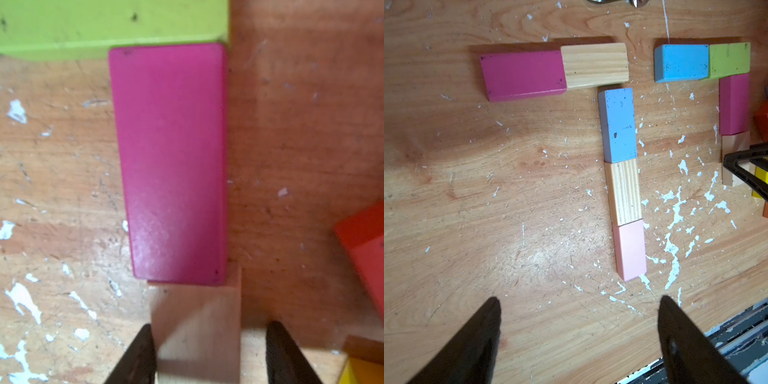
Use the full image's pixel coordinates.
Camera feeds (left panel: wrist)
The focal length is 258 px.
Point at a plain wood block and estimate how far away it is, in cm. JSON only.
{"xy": [197, 349], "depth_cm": 8.4}
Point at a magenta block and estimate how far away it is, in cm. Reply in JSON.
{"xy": [174, 165], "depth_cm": 6.8}
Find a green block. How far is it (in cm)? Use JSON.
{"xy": [99, 5], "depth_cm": 6.0}
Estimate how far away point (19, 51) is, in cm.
6.7
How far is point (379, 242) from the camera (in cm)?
6.7
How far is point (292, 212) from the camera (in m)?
0.08
